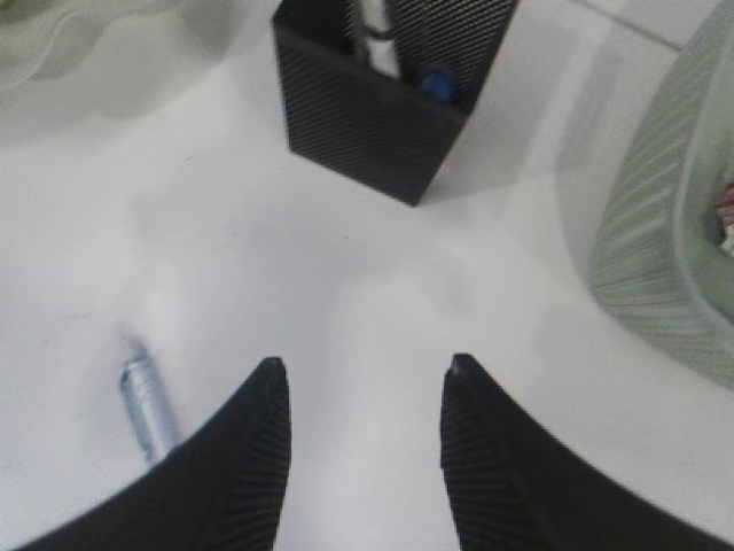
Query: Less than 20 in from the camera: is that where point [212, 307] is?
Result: Yes.
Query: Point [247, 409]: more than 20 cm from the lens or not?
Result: No.
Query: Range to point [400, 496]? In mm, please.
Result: 255 mm.
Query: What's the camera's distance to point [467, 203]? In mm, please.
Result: 290 mm.
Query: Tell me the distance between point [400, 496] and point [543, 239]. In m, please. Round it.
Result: 0.14 m.
